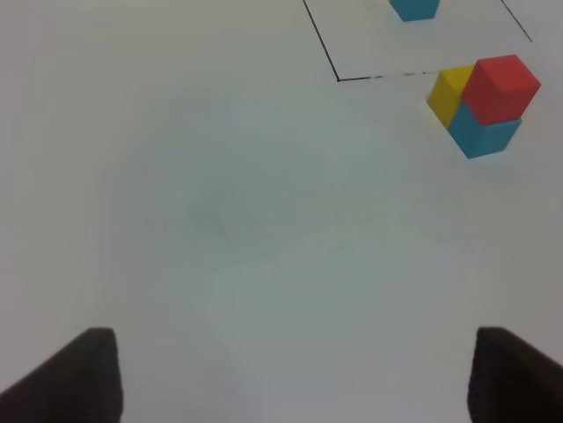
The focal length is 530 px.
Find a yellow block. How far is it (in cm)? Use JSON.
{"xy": [444, 100], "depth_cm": 49.5}
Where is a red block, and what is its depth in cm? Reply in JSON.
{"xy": [501, 87], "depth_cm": 43.6}
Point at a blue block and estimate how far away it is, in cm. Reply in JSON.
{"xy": [478, 140], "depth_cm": 47.3}
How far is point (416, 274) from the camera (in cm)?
40.9
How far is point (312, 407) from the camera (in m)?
0.345
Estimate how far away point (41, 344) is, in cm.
35.7
